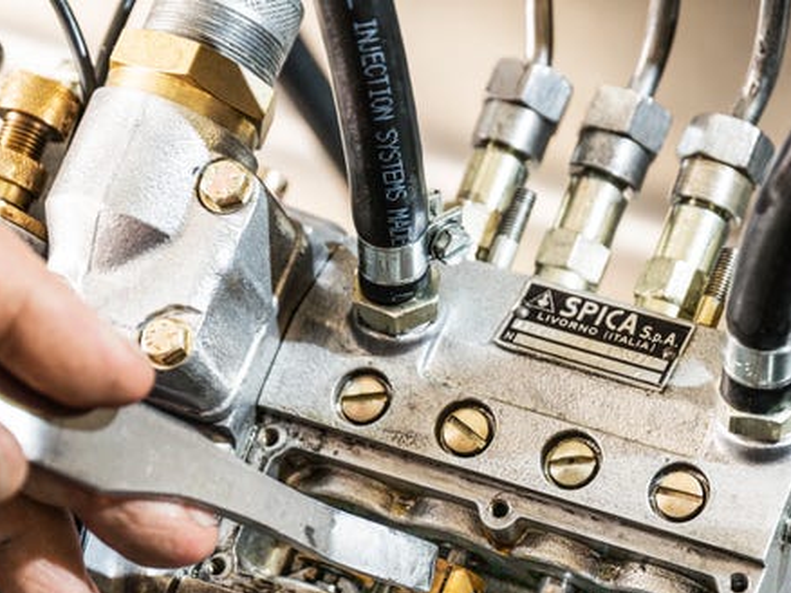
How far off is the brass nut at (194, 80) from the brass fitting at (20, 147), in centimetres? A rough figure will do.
4

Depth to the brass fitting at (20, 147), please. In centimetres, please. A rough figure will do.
47

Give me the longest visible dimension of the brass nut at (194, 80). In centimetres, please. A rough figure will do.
3

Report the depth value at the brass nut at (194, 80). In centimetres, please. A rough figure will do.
45

